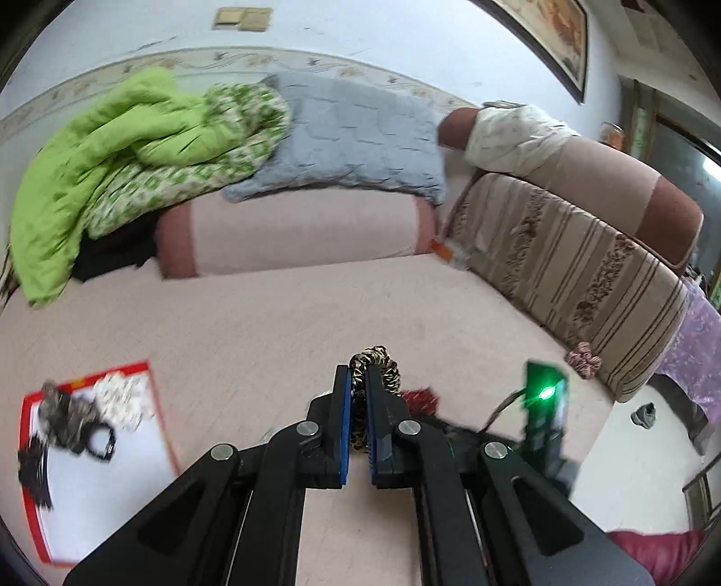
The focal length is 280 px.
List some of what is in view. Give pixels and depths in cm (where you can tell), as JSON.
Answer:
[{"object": "striped headboard", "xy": [563, 271], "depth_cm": 56.0}, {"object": "pink bolster", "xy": [293, 235], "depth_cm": 65.0}, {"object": "red-edged white tray", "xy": [97, 469]}, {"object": "green quilt", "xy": [113, 180]}, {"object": "leopard-print scrunchie", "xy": [383, 364]}, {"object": "grey pillow", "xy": [356, 135], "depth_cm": 66.0}]

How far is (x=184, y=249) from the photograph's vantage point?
53.5cm

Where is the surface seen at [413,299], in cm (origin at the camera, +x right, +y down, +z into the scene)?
(12.6, -0.6, 63.0)

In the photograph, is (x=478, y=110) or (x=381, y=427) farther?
(x=478, y=110)

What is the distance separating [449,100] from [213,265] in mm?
1097

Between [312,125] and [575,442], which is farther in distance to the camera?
[312,125]

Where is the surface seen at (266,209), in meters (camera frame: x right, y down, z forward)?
(-0.216, -0.218, 0.604)

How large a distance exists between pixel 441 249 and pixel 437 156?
31.6cm

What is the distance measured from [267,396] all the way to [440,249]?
700 mm

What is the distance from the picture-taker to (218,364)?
375 mm

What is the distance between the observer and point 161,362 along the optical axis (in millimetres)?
344

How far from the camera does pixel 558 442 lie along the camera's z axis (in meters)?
0.138

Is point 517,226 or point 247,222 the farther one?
point 517,226

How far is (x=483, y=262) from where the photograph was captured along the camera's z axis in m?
0.788

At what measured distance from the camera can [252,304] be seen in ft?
1.677

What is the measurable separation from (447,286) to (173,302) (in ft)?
2.152

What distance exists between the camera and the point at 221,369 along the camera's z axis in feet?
1.209

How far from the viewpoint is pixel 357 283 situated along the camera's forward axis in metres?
0.646
